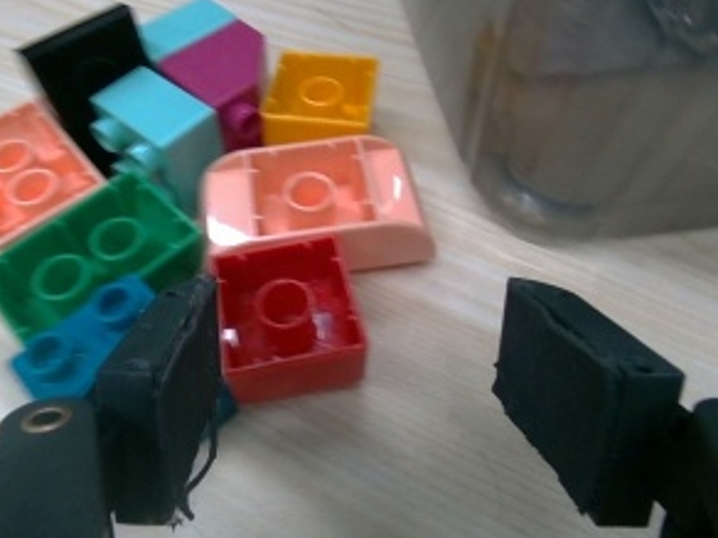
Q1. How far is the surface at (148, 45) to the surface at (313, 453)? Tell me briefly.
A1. About 12.8 centimeters.

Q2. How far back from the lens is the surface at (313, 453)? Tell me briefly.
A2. Estimated at 12.5 centimeters.

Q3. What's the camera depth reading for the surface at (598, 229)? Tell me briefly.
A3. It's about 16.2 centimeters away.

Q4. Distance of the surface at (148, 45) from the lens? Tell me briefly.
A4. 15.8 centimeters or so.

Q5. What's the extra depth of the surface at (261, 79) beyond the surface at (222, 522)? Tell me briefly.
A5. The surface at (261, 79) sits 4.1 centimeters further back.

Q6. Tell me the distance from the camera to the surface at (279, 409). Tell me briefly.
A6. Close to 13.0 centimeters.

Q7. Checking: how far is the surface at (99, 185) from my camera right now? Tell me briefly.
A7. It's 13.6 centimeters away.

